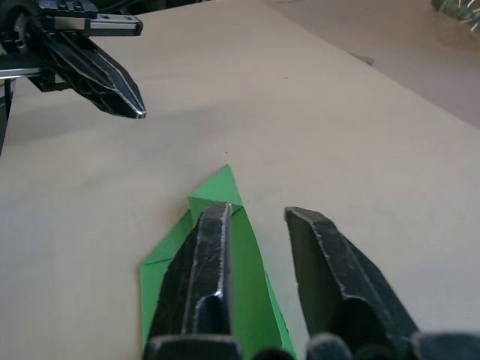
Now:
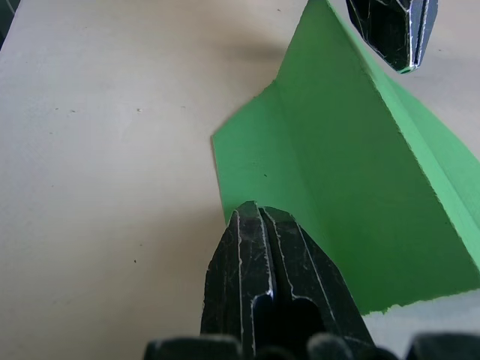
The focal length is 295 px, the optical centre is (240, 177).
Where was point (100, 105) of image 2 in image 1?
[53, 261]
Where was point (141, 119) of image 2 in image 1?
[80, 261]
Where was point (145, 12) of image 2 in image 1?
[75, 180]
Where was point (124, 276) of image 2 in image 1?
out of view
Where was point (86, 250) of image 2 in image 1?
out of view
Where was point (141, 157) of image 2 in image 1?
[84, 288]
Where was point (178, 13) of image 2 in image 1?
[97, 171]
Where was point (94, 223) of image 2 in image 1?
[59, 345]
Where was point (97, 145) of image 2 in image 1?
[55, 291]
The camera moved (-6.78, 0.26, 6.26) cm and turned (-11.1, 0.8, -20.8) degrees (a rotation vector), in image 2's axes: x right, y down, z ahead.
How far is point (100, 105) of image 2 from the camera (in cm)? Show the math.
Same point in image 1: (53, 261)
Lens distortion: small
With the camera's turn undone = (53, 261) rotated by (11.1, -0.8, 20.8) degrees = (42, 132)
Shift in x = 42 - 100 = -58 px
Pixels from centre = 42 - 240 = -198 px
Depth = (focal length * move right - pixels from centre * move ahead) / shift = (295 * (-6.78) - (-198) * 6.26) / (-58) = (-2000.1 - (-1239.48)) / (-58) = -760.62 / (-58) = 13.1 cm
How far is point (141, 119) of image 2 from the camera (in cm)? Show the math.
Same point in image 1: (80, 261)
Lens distortion: small
With the camera's turn undone = (80, 261) rotated by (11.1, -0.8, 20.8) degrees = (68, 142)
Shift in x = 68 - 141 = -73 px
Pixels from centre = 68 - 240 = -172 px
Depth = (focal length * move right - pixels from centre * move ahead) / shift = (295 * (-6.78) - (-172) * 6.26) / (-73) = (-2000.1 - (-1076.72)) / (-73) = -923.38 / (-73) = 12.6 cm
